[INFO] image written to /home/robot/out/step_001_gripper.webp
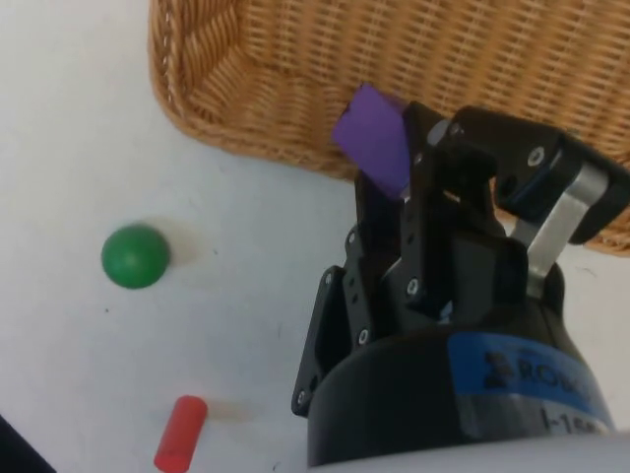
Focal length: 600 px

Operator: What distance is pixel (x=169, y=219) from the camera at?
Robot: About 0.419 m
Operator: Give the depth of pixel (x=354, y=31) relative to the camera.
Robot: About 0.322 m
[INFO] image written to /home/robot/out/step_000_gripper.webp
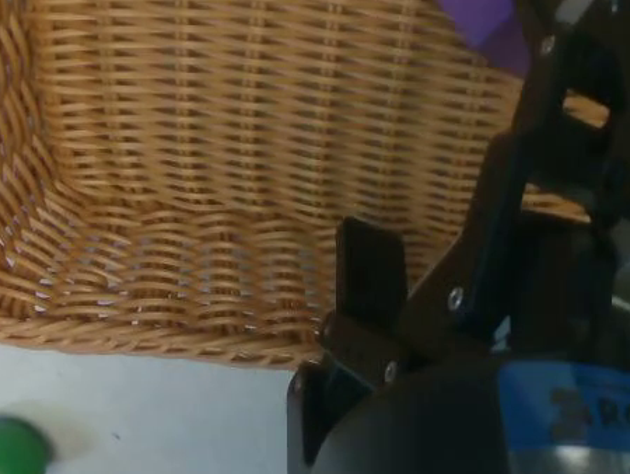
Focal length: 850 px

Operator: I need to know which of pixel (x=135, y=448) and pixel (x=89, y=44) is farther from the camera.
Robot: Pixel (x=135, y=448)
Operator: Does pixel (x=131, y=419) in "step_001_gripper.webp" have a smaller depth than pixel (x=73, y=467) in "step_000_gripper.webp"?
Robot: Nope
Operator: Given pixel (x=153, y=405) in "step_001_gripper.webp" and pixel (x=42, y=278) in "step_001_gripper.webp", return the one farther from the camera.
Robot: Pixel (x=153, y=405) in "step_001_gripper.webp"
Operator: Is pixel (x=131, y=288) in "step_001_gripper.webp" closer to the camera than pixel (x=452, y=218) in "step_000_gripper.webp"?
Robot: Nope
